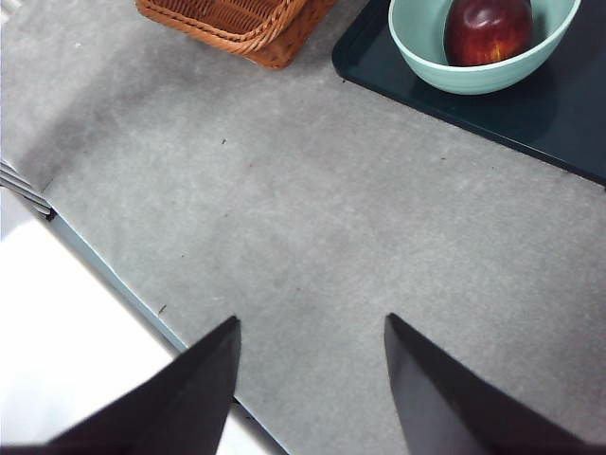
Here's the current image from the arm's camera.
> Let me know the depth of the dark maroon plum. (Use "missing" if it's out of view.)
280 millimetres
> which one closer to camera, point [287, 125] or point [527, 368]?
Point [527, 368]
